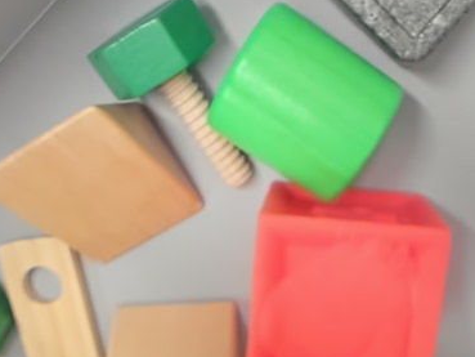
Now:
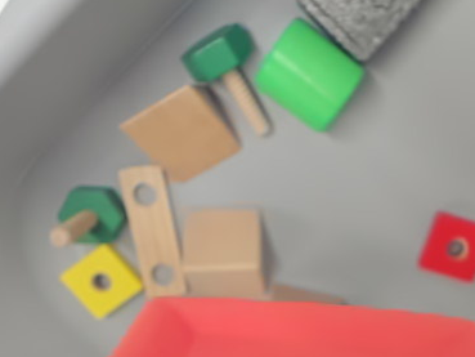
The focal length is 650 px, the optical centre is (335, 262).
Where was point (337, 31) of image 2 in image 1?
[367, 5]
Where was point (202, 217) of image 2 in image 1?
[139, 320]
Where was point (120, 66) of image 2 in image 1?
out of view
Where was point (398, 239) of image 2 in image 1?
[462, 349]
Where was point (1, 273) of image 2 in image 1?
out of view
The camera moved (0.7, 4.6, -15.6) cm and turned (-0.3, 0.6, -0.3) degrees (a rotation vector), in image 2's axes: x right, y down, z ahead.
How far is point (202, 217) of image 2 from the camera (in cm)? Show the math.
In image 1: (139, 320)
Lens distortion: small
Without the rotation = (139, 320) rotated by (0.3, -0.6, 0.3) degrees = (131, 316)
Disparity in y = 316 - 217 = 99 px
Pixels from centre = 316 - 262 = 54 px
Depth = (focal length · move down - pixels from centre · move ahead) / disparity = (650 · 4.6 - 54 · (-15.6)) / 99 = (2990 - (-842.4)) / 99 = 3832.4 / 99 = 38.7 cm
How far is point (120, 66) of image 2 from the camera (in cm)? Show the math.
In image 1: out of view, so can't triangulate
Depth by eye ≈ 36.2 cm
